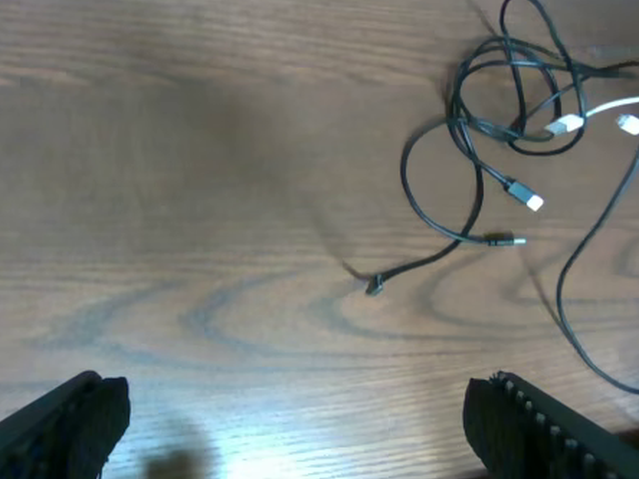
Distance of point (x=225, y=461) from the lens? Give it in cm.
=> roughly 37.5 centimetres
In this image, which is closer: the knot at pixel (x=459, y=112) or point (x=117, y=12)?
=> point (x=117, y=12)
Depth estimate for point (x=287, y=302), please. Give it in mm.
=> roughly 412 millimetres
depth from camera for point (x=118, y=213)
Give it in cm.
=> roughly 38.9 centimetres
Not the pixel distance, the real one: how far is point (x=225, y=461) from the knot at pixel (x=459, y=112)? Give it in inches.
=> roughly 15.8 inches
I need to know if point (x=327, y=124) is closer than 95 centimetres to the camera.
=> yes
